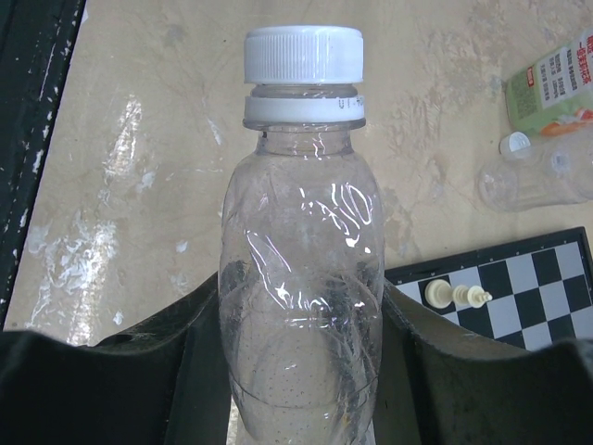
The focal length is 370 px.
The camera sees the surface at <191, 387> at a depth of 7.4 cm.
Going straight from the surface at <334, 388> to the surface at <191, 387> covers 3.7 cm.
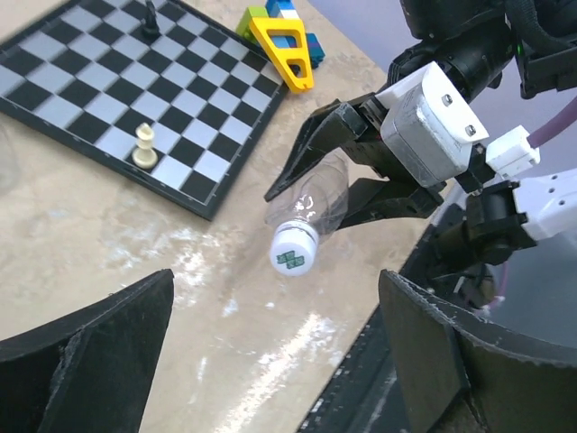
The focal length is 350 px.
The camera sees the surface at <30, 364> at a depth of 6.7 cm.
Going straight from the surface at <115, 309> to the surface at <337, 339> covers 36.5 cm.
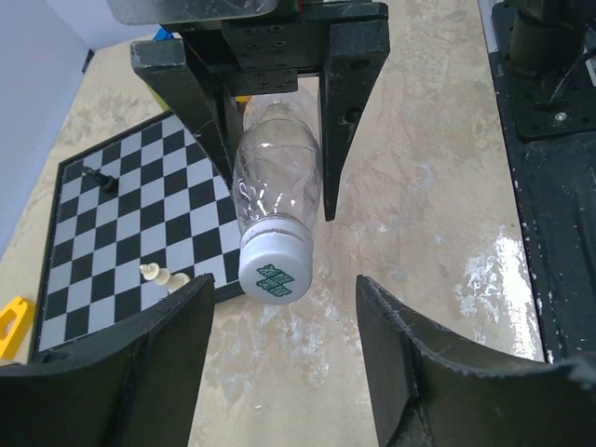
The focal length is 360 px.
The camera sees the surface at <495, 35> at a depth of 42.2 cm.
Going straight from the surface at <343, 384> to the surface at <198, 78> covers 27.3 cm.
